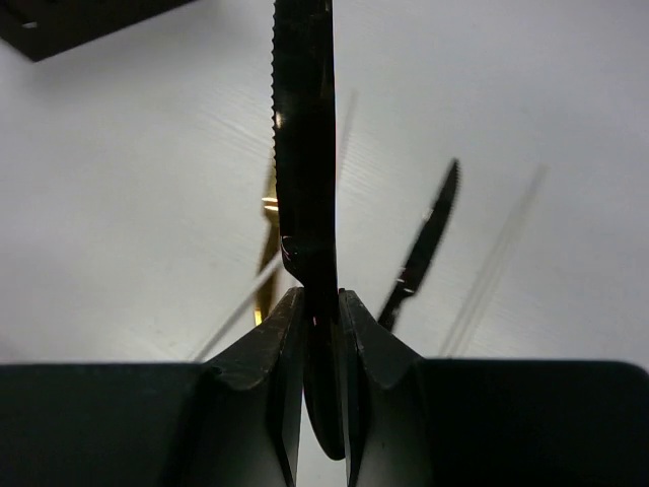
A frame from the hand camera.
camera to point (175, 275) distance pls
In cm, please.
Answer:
around 33.8 centimeters
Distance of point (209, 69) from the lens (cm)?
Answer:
around 35.9 centimeters
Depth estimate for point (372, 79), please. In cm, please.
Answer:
around 34.6 centimeters
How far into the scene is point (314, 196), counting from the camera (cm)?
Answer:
around 12.2 centimeters
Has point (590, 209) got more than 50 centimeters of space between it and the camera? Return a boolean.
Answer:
false
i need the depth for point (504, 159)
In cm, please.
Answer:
around 32.9 centimeters
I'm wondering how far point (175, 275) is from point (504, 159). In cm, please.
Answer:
around 29.1 centimeters
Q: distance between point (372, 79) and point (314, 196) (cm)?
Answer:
around 26.2 centimeters
